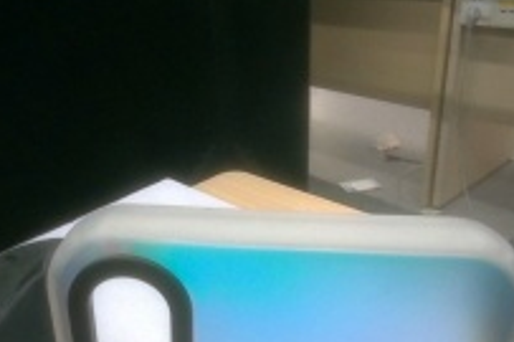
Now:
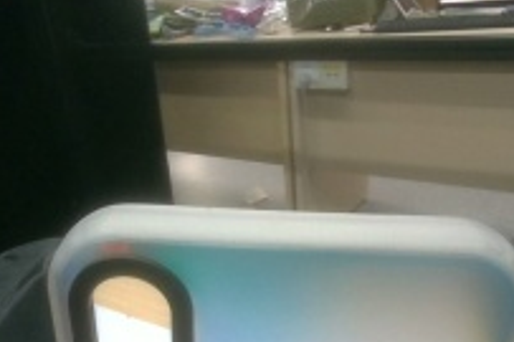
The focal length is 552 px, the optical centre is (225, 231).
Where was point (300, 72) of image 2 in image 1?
[468, 6]
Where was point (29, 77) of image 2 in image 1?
out of view
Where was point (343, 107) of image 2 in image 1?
[513, 49]
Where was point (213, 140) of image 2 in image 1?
[355, 77]
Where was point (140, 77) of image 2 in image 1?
out of view
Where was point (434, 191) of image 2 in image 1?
out of view
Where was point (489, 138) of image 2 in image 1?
out of view
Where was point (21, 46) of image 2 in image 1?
out of view
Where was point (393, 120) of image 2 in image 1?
out of view
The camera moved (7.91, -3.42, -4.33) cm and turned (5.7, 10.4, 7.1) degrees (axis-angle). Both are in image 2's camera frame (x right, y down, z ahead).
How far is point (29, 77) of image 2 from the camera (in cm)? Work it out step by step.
In image 1: out of view, so can't triangulate
Depth ≈ 150.2 cm
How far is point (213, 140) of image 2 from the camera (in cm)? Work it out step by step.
In image 1: (355, 77)
Lens distortion: small
Corrected for the turn = (355, 77) rotated by (-5.7, -10.4, -7.1) degrees = (235, 129)
Disparity in x = 235 - 213 = 22 px
Pixels from centre = 235 - 225 = 10 px
Depth = (focal length * move right - pixels from centre * move ahead) / disparity = (552 * 7.91 - 10 * (-4.33)) / 22 = (4366.32 - (-43.3)) / 22 = 4409.62 / 22 = 200.4 cm
